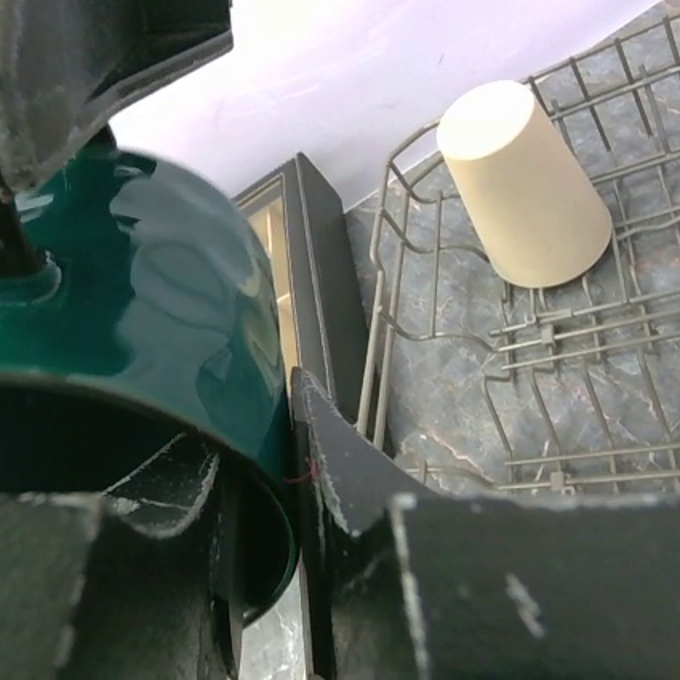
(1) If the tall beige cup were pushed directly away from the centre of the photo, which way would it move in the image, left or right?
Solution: Right
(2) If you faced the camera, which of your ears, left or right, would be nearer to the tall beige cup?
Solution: Left
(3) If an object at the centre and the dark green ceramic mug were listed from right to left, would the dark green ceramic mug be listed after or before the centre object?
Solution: After
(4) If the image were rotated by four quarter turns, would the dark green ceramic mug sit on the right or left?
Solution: Left
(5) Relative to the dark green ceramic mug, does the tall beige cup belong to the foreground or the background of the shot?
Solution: The background
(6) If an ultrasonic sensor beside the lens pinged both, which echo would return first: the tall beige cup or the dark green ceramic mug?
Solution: The dark green ceramic mug
